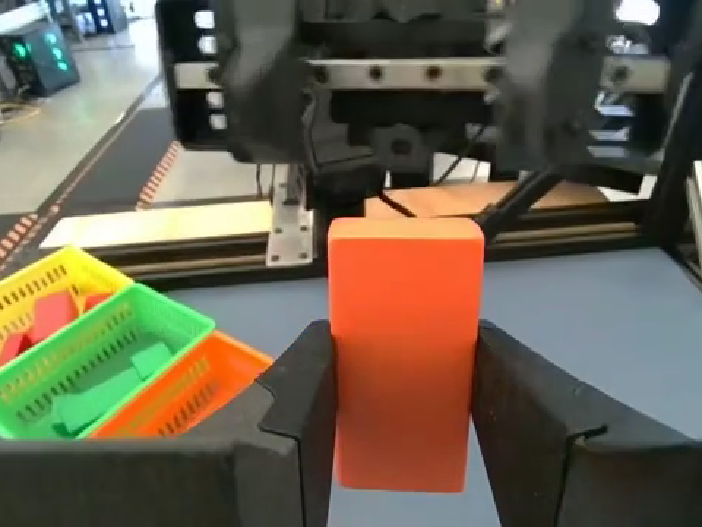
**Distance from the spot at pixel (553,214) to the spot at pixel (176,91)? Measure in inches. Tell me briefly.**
Around 18.9 inches, point to point.

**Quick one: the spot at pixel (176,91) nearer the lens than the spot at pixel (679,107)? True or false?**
true

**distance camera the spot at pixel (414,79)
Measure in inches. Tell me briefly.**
It's about 6.5 inches away.

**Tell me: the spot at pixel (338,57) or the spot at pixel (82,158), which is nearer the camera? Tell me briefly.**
the spot at pixel (338,57)

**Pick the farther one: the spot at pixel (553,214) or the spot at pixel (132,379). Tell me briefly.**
I'd go with the spot at pixel (553,214).

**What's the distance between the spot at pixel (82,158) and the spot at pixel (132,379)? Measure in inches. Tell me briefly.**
118.9 inches or so.

